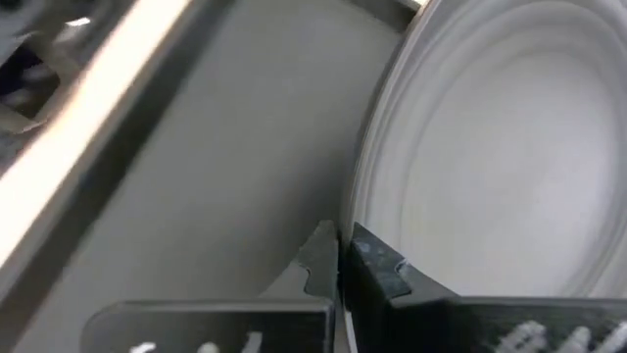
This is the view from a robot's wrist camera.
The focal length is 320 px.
In terms of depth, which comes first from the camera: the surface at <263, 88> or the surface at <98, 143>? The surface at <98, 143>.
Let me know the depth of the surface at <44, 173>. Measure in centimeters. 18.3 cm.
How far into the scene is the surface at <101, 17>, counting from the camera? Measure in centimeters. 21.0 cm.
Give me the depth of the surface at <286, 177>. Measure in centimeters. 21.7 cm.
The surface at <60, 115> is how far from the camera? Measure in centimeters. 19.3 cm.
Please verify whether the lens is less than 30 cm from the surface at <297, 221>. True or false? True.
